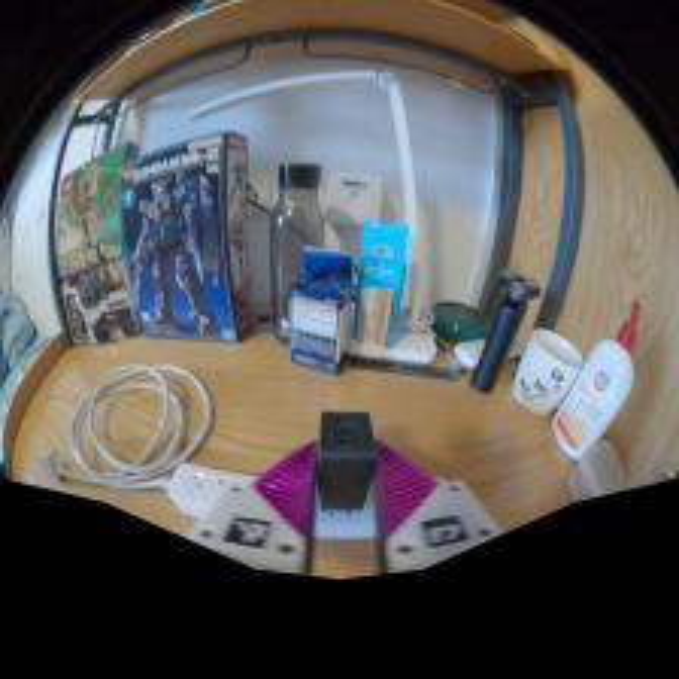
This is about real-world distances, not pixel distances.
Distance, pixel (316, 392) to pixel (474, 522)?
~252 millimetres
By how much does the camera's distance to pixel (498, 425) exceed its distance to pixel (474, 522)?
~199 millimetres
What's the depth of pixel (550, 374) in this frame?
~244 millimetres
